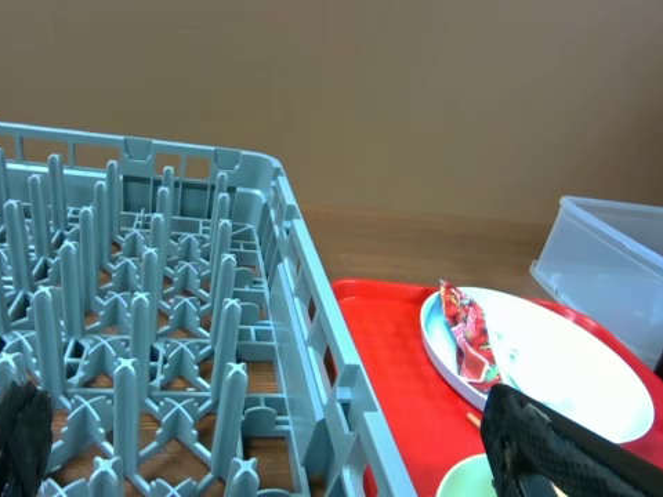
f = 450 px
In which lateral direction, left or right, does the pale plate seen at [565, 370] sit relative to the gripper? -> right
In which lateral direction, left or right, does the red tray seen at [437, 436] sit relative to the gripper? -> right
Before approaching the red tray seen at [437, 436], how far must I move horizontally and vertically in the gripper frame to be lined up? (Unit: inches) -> right 4.7, then down 7.2
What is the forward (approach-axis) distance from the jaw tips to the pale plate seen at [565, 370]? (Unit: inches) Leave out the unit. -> 9.3
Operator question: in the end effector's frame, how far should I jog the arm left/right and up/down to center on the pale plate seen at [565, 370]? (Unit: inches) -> right 10.4, then down 7.8
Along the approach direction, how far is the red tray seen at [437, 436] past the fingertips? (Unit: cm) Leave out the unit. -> 15.3
